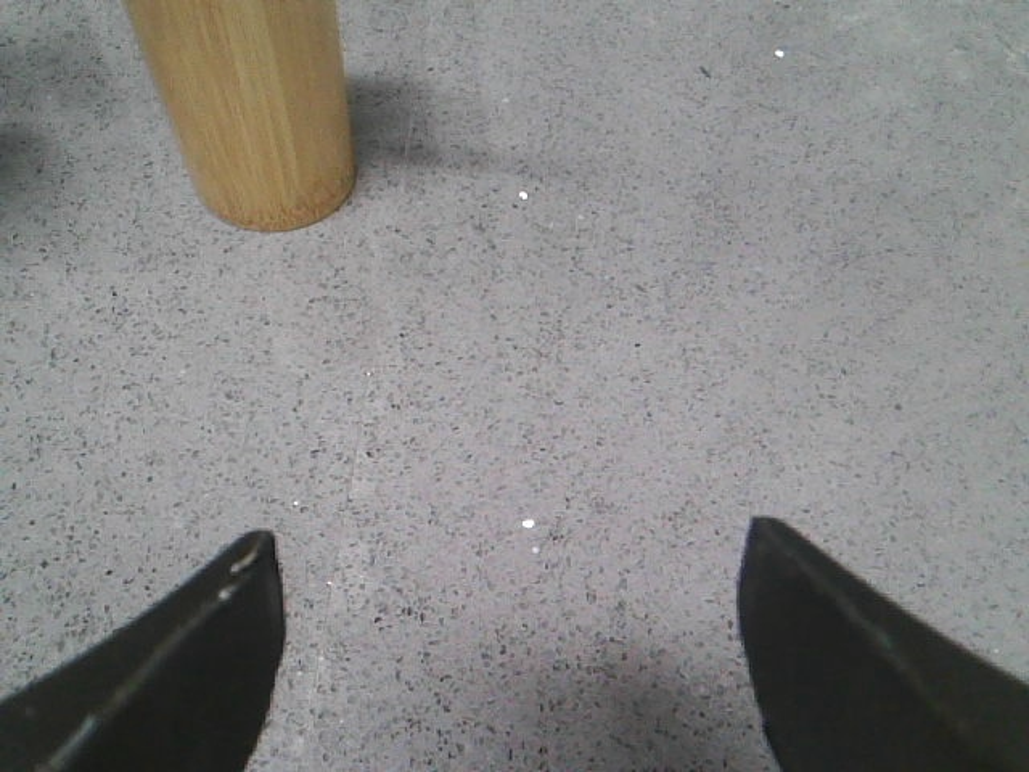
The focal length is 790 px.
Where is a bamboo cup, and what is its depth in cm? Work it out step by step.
Pixel: (248, 71)
Edge pixels: (170, 119), (345, 100)
Apparent size = sqrt((345 - 170)**2 + (119 - 100)**2) = 176 px
Real size ~ 7.1 cm
Distance = focal length * real size / apparent size = 790 * 7.1 / 176 = 31.9 cm
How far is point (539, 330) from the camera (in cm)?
36.3
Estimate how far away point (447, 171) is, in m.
0.414
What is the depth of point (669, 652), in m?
0.289
